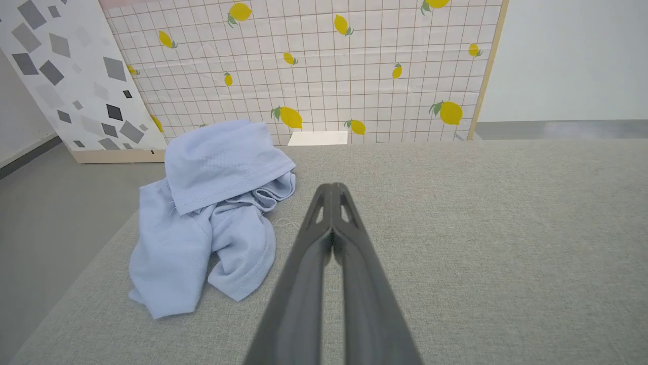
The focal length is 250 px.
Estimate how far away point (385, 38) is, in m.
0.765
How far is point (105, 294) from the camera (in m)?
0.248
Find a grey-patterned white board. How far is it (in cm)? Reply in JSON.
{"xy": [57, 41], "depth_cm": 83.3}
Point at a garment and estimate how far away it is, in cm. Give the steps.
Location: (226, 184)
Opposite edges: (140, 210), (272, 229)
Span in pixels = sqrt((272 - 140)**2 + (229 - 210)**2) = 133 px
Real span ~ 13.7 cm
Distance from the camera = focal length * real span / span in pixels = 250 * 13.7 / 133 = 25.8 cm
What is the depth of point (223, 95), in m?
0.920
